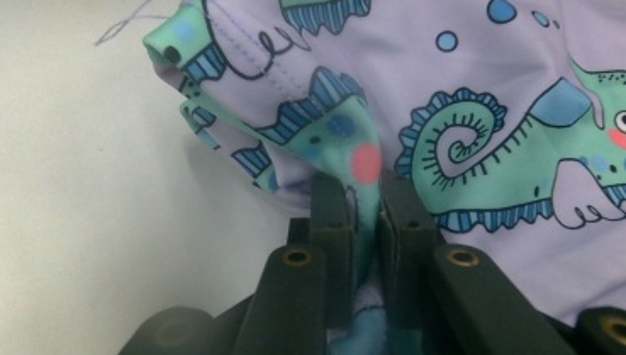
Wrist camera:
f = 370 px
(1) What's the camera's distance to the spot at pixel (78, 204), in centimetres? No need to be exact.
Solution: 13 centimetres.
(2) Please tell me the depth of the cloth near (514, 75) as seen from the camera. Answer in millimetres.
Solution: 93 millimetres.
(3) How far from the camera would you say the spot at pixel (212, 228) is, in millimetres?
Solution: 130 millimetres.
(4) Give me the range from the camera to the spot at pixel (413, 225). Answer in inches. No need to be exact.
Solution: 3 inches.
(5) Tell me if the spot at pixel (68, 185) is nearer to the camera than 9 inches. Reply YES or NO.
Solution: YES.
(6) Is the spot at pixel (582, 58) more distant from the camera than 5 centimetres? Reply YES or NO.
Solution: YES.
